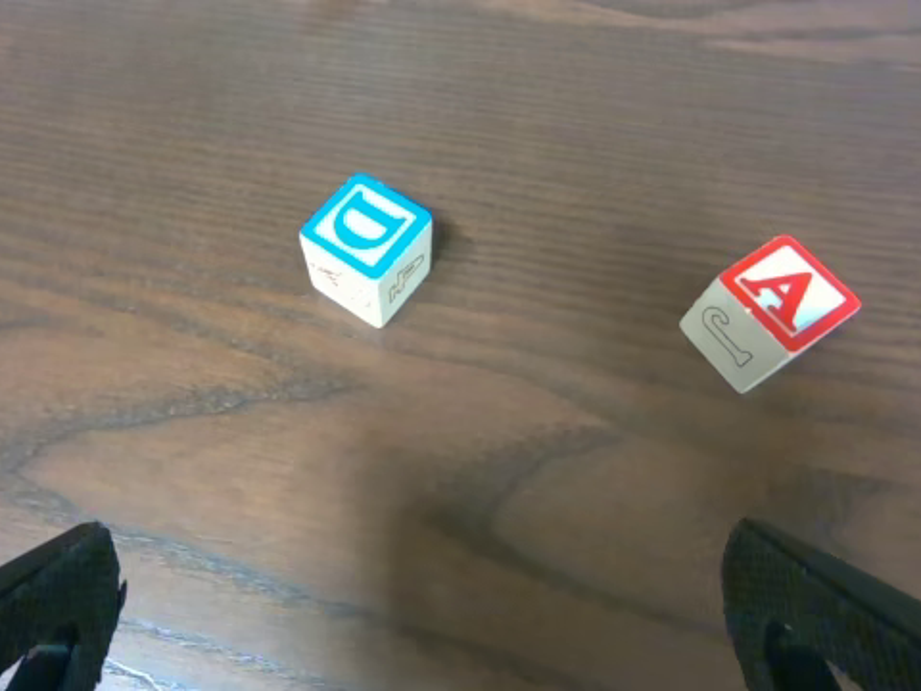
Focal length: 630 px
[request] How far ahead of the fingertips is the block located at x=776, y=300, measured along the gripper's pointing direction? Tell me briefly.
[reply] Looks like 3.6 inches.
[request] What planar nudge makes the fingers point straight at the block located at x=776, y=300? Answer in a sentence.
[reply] Adjust 4.0 inches right and 0.4 inches up.
